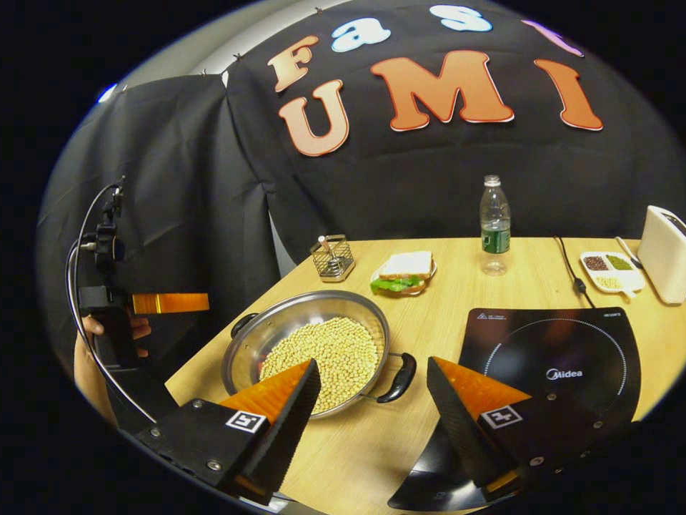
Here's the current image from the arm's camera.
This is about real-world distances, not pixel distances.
The vector from the spot at (419, 175) to the spot at (356, 289) has a length of 0.438 meters.
Comparing the spot at (421, 154) and the spot at (331, 368), the smaller distance from the camera belongs to the spot at (331, 368).
From where the picture was taken, the spot at (552, 197) is about 0.424 meters away.
